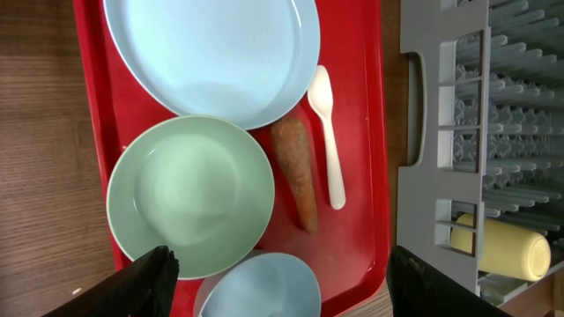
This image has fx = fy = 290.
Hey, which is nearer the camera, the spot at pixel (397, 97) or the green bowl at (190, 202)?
green bowl at (190, 202)
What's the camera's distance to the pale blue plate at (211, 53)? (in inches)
9.8
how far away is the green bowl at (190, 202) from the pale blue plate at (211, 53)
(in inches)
5.2
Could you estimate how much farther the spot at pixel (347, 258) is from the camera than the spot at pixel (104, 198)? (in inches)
5.6
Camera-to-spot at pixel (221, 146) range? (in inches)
9.8
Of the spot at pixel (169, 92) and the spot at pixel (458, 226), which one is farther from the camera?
spot at pixel (458, 226)
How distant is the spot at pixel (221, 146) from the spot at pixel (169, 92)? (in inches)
2.4
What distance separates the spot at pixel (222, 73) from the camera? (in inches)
10.0
